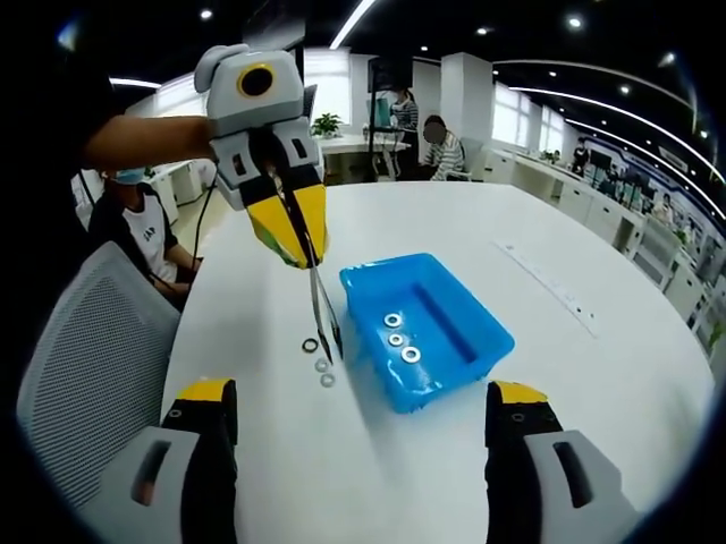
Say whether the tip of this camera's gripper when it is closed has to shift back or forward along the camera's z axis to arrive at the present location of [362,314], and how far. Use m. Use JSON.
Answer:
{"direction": "forward", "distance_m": 0.099}

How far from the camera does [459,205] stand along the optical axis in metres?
0.625

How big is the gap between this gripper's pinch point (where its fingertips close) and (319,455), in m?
0.099

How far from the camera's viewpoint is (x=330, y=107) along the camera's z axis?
11.018 ft

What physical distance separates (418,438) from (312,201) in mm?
202

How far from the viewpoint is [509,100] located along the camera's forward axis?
3.461 m

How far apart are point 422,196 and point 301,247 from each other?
2.030 feet

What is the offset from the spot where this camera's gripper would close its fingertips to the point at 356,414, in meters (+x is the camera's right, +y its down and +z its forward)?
(-0.012, 0.060, 0.063)

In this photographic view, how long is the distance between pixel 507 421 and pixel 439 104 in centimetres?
505.1

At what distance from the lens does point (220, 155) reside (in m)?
0.135

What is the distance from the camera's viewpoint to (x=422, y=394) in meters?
0.153

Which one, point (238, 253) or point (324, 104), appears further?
point (324, 104)

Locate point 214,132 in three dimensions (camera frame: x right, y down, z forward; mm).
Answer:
(-116, -112, 133)

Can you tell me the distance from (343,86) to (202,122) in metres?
4.365

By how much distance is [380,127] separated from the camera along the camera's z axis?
1.616 meters

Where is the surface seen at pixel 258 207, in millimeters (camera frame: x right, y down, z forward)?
(-63, -40, 127)

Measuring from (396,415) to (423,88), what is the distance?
4.975m

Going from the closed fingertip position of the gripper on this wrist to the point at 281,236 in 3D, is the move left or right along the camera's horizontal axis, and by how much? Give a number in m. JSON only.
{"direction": "left", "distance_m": 0.050}

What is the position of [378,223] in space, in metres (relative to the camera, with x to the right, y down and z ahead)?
(0.028, -0.112, 0.498)

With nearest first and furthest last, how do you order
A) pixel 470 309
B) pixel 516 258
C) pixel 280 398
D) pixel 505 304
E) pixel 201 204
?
pixel 280 398
pixel 470 309
pixel 505 304
pixel 516 258
pixel 201 204

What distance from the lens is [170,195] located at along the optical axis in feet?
7.778

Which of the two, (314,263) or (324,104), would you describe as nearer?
(314,263)

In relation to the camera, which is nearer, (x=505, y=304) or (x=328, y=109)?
(x=505, y=304)

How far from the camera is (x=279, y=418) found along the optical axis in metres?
0.178

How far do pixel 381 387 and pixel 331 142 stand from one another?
251.7 cm

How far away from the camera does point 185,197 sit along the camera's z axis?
116.53 inches

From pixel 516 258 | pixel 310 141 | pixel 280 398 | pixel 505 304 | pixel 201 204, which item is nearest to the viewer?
pixel 310 141
